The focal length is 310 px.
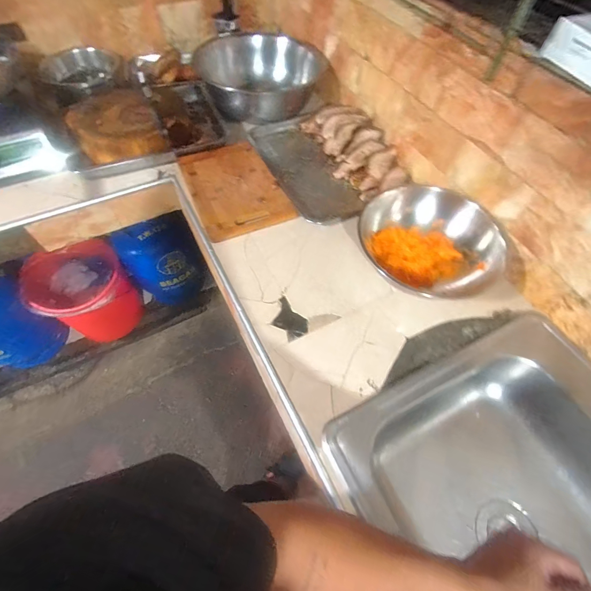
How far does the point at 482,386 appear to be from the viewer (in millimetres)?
666

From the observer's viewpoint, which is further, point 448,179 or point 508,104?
point 448,179

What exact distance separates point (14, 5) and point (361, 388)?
1.402 m

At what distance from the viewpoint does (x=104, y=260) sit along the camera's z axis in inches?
49.95

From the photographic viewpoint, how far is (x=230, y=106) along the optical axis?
38.05 inches

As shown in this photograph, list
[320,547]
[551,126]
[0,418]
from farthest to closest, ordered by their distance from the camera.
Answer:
[0,418] > [551,126] > [320,547]

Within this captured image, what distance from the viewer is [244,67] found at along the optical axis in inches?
40.70

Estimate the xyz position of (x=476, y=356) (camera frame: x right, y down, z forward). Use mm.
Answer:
(349, 117, 605)

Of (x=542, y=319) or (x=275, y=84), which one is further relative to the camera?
(x=275, y=84)

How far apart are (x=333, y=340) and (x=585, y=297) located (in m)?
0.474

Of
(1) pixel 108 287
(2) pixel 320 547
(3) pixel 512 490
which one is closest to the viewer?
(2) pixel 320 547

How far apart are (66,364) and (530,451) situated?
1.669 meters

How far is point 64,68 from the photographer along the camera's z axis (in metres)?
0.979

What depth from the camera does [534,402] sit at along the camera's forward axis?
0.671 metres

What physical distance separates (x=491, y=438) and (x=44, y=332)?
5.206 ft

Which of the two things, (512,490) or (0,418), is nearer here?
(512,490)

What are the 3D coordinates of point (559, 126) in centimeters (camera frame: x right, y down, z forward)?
(43.7, -28.0, 52.0)

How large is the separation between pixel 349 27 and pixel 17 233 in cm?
103.7

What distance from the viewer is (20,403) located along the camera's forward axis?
1.355 meters

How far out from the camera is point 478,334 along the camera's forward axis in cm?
65.6

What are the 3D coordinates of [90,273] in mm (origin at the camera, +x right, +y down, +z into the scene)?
(-820, -89, 1258)

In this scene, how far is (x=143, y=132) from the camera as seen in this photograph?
2.690 feet

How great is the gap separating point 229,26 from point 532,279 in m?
1.189
